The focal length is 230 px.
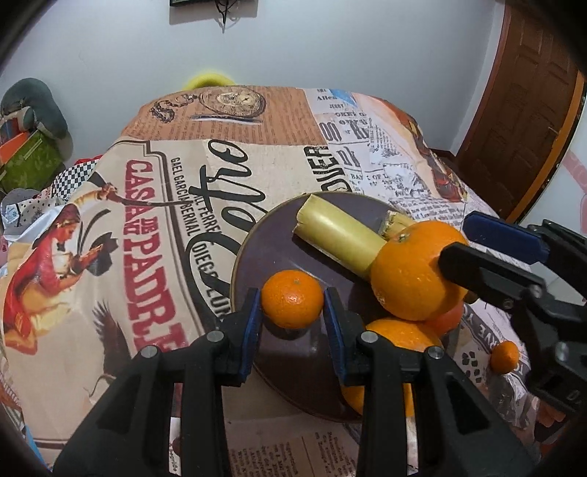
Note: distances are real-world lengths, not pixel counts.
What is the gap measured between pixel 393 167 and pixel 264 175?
19.6 centimetres

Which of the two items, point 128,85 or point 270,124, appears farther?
point 128,85

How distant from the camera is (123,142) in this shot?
22.9 centimetres

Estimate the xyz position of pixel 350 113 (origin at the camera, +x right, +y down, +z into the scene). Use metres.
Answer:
(0.112, -0.246, 0.394)

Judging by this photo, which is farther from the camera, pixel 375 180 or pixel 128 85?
pixel 128 85

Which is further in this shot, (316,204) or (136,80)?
(136,80)

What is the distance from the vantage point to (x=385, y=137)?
350mm

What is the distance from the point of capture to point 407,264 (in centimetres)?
10.3

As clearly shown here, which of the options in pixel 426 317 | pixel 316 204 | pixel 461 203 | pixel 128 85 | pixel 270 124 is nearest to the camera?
pixel 426 317

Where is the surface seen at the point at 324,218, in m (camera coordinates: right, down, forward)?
(0.022, -0.013, 0.163)

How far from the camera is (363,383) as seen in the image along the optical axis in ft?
0.21

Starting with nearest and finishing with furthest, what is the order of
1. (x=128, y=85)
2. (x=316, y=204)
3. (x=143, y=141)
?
(x=316, y=204) → (x=143, y=141) → (x=128, y=85)

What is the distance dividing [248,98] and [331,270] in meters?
0.38

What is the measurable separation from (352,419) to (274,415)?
4.9 cm

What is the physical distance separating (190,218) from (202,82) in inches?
40.36

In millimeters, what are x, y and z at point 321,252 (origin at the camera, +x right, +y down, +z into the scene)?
(23, 13, 184)

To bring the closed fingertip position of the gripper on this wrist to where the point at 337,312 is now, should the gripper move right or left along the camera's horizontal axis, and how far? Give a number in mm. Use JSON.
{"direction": "right", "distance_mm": 19}

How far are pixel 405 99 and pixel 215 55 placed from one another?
4.066 ft

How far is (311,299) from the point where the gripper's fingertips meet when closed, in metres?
0.02

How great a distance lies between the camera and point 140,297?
13.6cm

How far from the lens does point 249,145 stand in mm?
309

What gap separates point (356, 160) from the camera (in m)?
0.32

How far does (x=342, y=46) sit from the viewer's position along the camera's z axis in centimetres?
87.5

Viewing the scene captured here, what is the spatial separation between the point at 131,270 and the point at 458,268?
0.22 metres

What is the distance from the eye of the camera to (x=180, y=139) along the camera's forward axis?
0.28 metres

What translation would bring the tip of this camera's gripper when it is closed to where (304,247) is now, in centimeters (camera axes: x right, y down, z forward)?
(0.9, -2.6, 5.2)

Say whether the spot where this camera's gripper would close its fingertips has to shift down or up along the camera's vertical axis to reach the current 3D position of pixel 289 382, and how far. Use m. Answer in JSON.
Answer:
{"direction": "down", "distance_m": 0.052}
